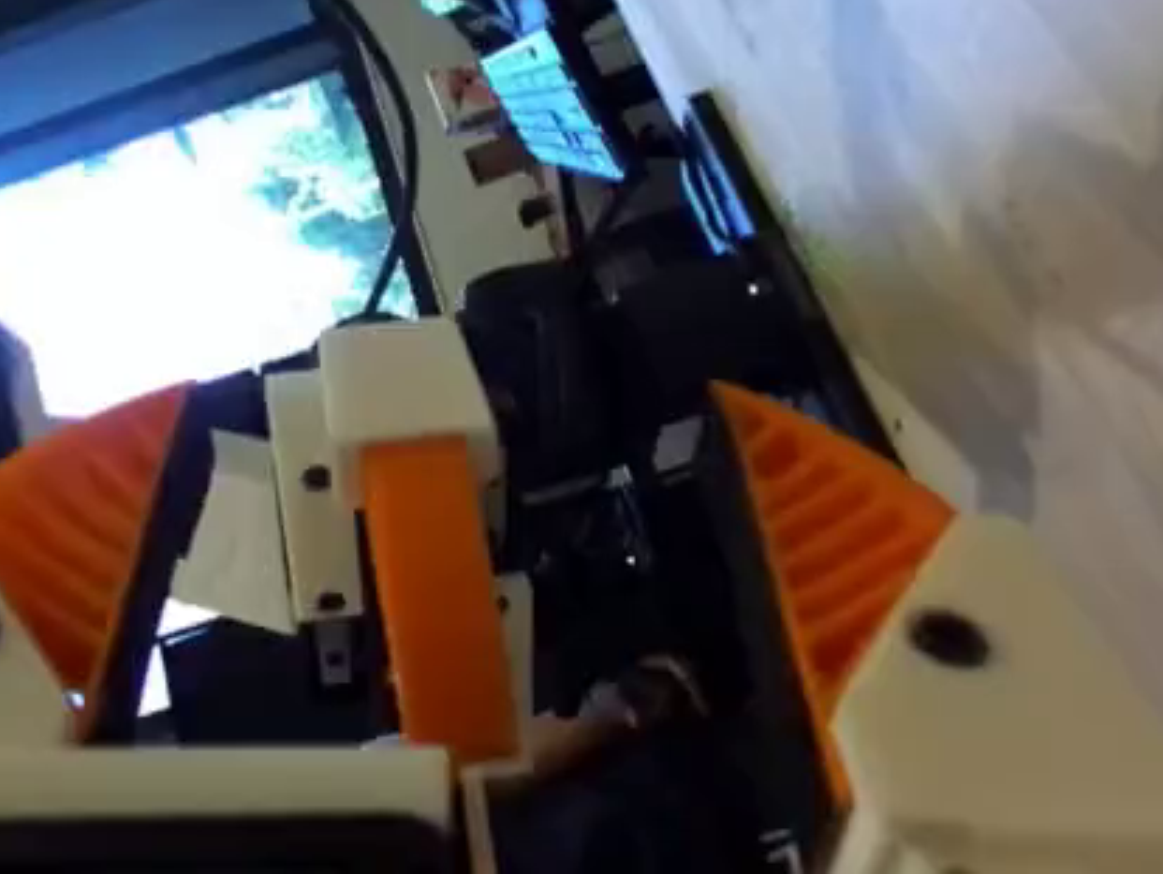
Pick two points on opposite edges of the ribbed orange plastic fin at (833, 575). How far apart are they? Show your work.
Real span ~ 2.0 cm
Endpoints: (778, 592), (932, 547)
Span in pixels = sqrt((932 - 778)**2 + (592 - 547)**2) = 160 px
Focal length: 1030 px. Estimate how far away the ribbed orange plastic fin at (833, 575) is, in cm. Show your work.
Distance = focal length * real span / span in pixels = 1030 * 2.0 / 160 = 12.9 cm
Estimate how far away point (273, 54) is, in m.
2.872
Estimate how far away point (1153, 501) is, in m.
0.225
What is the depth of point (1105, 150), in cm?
20.0
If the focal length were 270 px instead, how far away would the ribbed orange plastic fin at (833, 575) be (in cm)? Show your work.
Distance = focal length * real span / span in pixels = 270 * 2.0 / 160 = 3.4 cm
